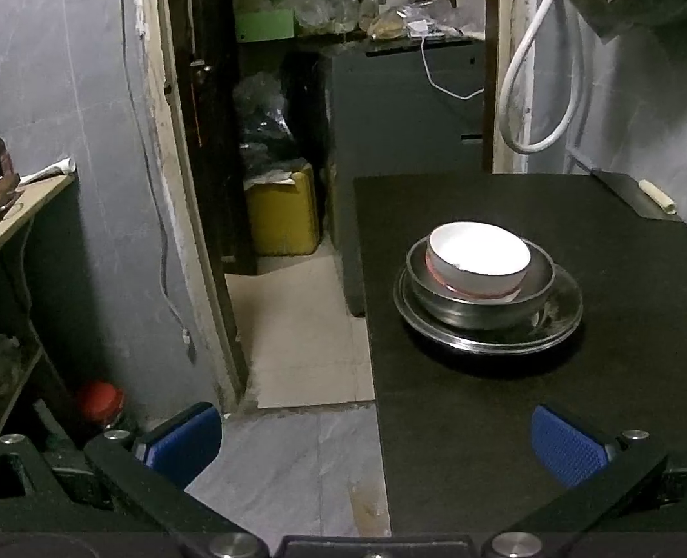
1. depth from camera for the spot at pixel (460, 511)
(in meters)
About 0.261 meters
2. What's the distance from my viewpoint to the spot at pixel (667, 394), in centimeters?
About 31.5 centimeters
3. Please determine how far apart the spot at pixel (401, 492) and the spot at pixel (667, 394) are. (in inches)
About 9.1 inches
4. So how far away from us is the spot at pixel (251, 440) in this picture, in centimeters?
About 123.4 centimeters
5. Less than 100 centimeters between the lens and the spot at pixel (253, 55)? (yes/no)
No
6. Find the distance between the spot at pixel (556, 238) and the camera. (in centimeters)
About 54.3 centimeters
